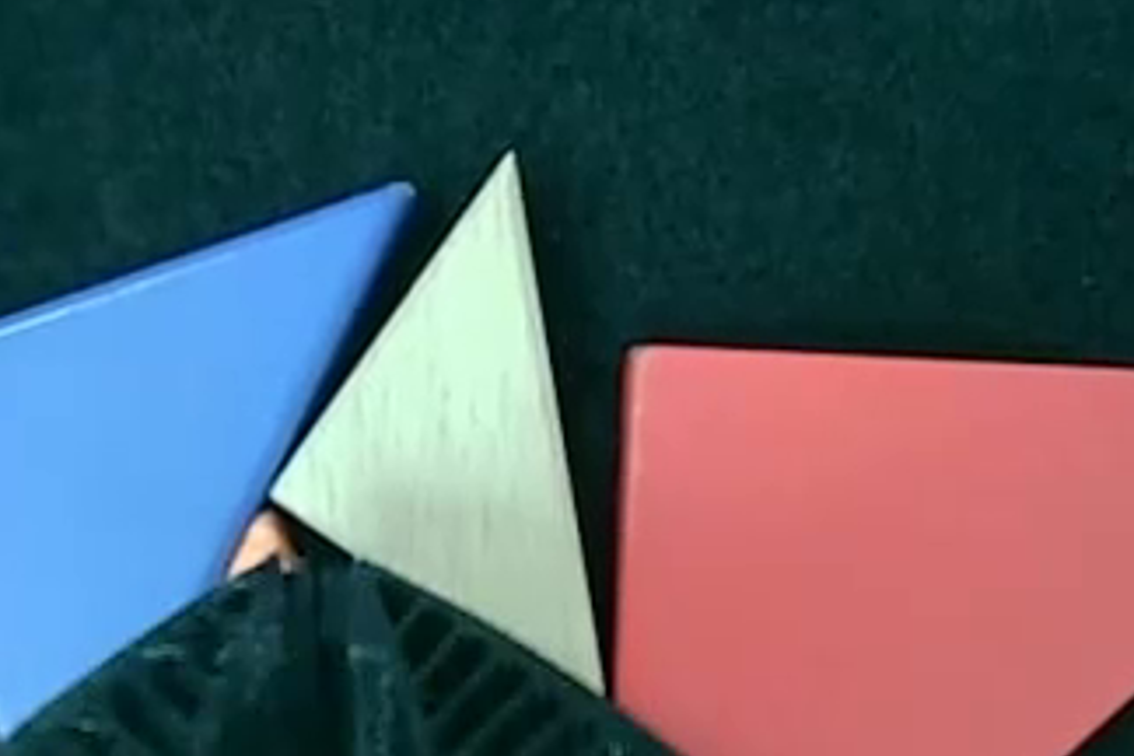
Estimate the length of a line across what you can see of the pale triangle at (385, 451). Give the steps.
Physical size ≈ 2.3 cm
Edge pixels: (281, 469), (557, 422)
Size in the image = √((557 - 281)² + (469 - 422)²) = 280 px
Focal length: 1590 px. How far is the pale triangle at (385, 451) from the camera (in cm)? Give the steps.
Depth = focal length · physical size / size in the image = 1590 · 2.3 / 280 = 13.1 cm
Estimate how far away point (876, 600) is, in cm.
13.1
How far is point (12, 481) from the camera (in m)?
0.13
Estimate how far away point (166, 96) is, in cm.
14.0
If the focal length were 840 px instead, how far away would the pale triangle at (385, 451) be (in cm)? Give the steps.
Depth = focal length · physical size / size in the image = 840 · 2.3 / 280 = 6.9 cm
